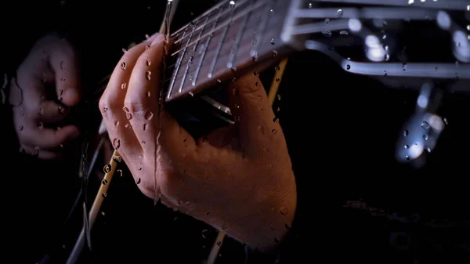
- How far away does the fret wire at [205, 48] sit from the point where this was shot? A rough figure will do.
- 203 millimeters.
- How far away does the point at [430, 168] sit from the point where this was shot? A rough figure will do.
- 166 millimeters.
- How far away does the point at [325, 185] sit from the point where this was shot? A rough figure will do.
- 228 millimeters.
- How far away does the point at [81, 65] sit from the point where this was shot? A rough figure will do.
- 283 millimeters.
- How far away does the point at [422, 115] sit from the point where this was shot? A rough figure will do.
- 161 millimeters.
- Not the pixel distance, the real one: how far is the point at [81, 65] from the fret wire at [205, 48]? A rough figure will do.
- 133 millimeters.
